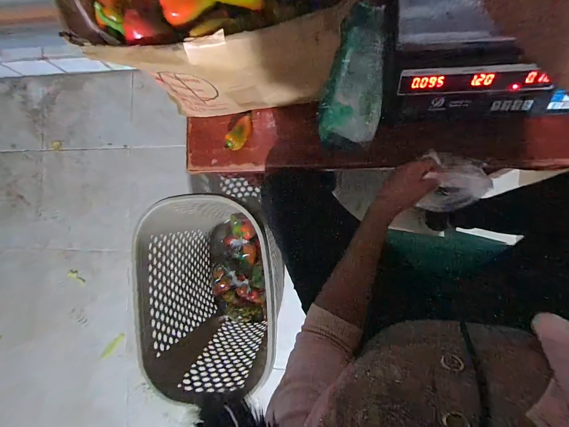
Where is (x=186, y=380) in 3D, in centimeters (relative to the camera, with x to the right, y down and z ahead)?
(-23.4, 39.7, 65.4)

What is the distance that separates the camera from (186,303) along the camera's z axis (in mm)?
796

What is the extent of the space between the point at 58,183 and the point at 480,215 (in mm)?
1404

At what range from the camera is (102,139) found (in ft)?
3.427

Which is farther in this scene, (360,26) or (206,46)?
(360,26)

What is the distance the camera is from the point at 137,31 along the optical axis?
33.1cm

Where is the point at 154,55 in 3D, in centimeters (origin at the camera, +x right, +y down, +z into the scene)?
(-15.3, -18.7, 32.5)

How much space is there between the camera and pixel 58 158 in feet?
3.391

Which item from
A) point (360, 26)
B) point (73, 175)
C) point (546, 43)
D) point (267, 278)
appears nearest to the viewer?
point (546, 43)

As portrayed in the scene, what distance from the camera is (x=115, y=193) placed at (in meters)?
1.163

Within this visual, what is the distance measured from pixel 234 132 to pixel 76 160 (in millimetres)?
850

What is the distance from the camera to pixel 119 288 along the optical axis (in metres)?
1.207

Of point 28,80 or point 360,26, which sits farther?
point 28,80

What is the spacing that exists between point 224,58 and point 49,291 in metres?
1.222

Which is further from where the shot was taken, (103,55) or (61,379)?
(61,379)

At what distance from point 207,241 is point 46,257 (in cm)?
66.8

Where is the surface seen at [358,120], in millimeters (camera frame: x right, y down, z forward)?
(140, -175, 519)

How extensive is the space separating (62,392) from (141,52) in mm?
1405

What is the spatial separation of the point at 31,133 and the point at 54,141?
0.567 feet

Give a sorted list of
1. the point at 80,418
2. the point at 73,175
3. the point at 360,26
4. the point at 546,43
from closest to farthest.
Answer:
the point at 546,43 → the point at 360,26 → the point at 73,175 → the point at 80,418

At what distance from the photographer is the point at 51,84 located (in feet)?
3.584

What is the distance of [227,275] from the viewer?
0.908 meters

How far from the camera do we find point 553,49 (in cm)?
19.3
